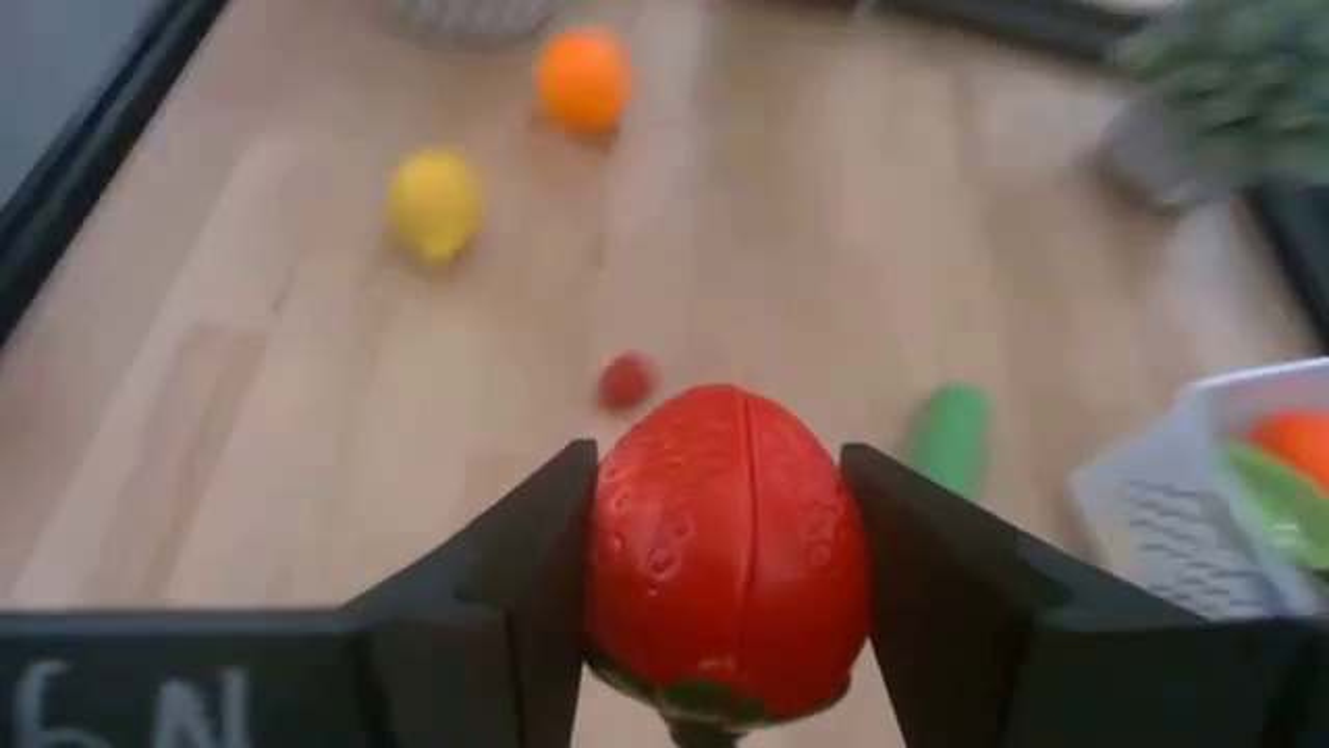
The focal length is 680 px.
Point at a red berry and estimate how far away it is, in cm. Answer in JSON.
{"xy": [630, 372], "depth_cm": 30.9}
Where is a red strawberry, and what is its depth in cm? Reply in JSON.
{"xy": [727, 582], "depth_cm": 7.9}
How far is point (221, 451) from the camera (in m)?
0.272
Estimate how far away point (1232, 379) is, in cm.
29.1
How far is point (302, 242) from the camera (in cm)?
32.4
